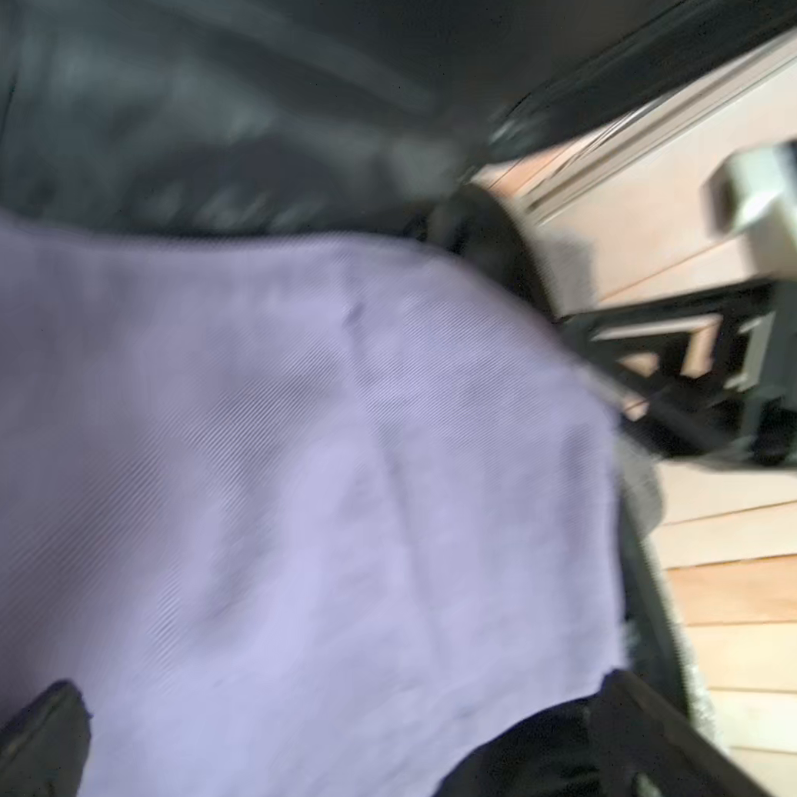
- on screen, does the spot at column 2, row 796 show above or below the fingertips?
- Below
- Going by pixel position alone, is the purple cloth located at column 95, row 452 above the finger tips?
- Yes
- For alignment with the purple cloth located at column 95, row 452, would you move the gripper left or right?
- Left
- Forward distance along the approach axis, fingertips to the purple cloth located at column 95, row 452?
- Approx. 6.7 cm
